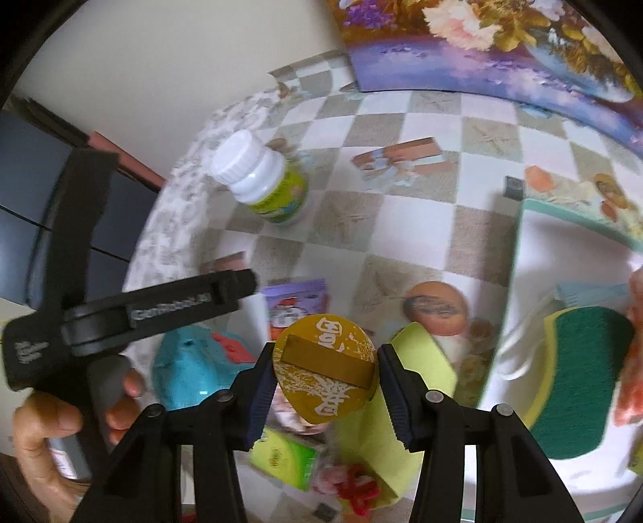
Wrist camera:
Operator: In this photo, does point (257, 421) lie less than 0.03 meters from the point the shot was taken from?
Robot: no
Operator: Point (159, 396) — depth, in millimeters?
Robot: 158
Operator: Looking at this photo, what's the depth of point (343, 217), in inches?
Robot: 8.9
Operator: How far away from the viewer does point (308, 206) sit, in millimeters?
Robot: 249
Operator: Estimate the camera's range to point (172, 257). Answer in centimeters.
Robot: 35.9
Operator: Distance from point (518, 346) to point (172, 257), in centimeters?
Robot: 46.6
